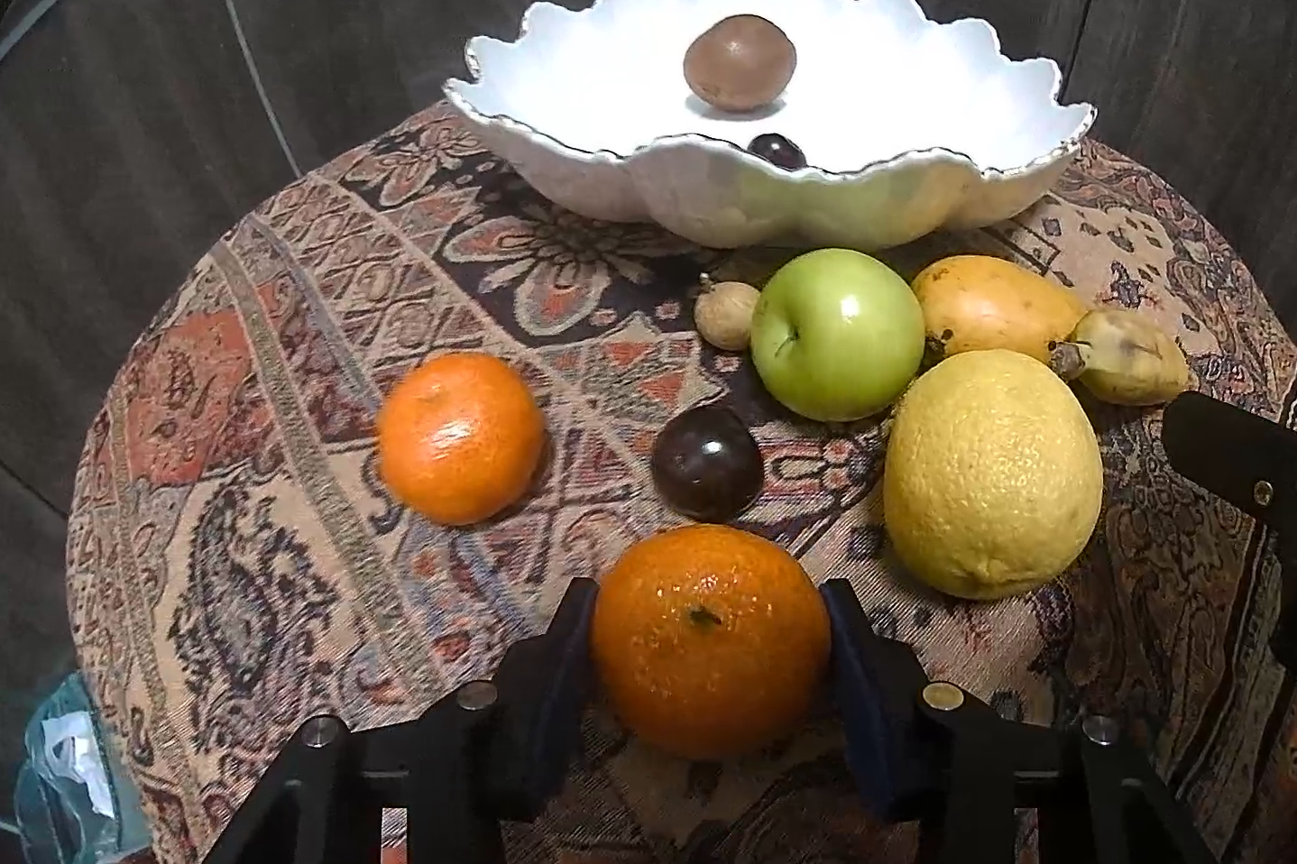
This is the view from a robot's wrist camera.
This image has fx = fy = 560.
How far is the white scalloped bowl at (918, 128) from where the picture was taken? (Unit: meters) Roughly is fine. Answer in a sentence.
The range from the camera to the white scalloped bowl at (918, 128) is 0.24 meters.
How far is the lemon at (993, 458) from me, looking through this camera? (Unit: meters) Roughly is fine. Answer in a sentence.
Relative to the camera, the lemon at (993, 458) sits at a depth of 0.10 meters.
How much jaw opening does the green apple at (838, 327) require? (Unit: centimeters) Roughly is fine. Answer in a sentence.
The green apple at (838, 327) is roughly 5 centimeters across.
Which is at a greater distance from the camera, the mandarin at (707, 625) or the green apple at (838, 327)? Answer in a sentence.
Seen from the camera, of the mandarin at (707, 625) and the green apple at (838, 327) the further one is the green apple.
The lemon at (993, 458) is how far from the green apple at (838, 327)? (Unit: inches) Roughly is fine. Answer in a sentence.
The actual distance between the green apple at (838, 327) and the lemon at (993, 458) is close to 2 inches.
